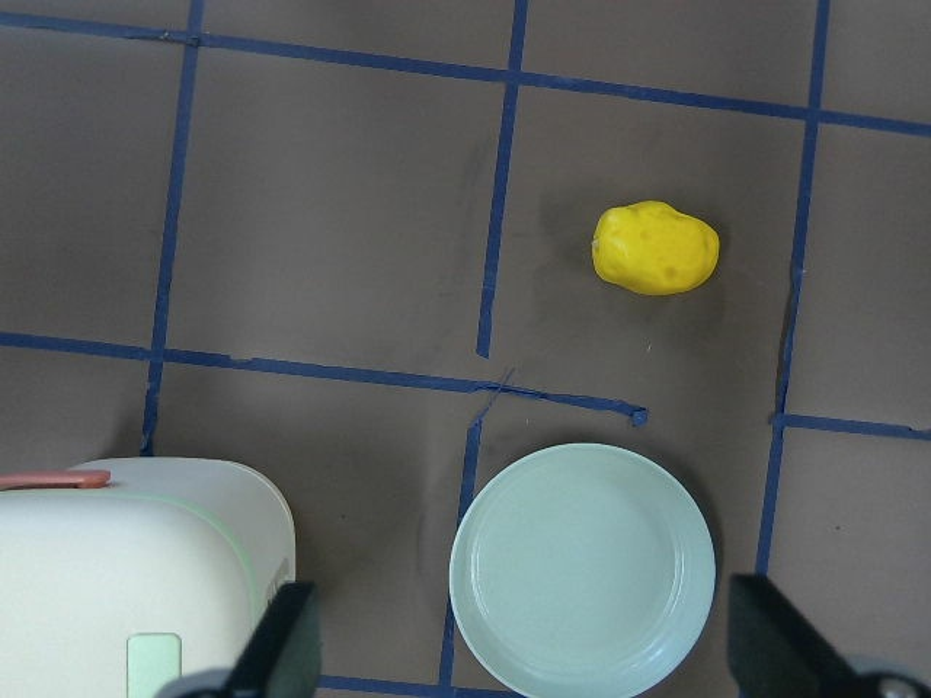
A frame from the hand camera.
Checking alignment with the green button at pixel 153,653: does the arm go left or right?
left

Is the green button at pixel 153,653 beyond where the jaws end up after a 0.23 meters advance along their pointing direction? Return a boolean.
false

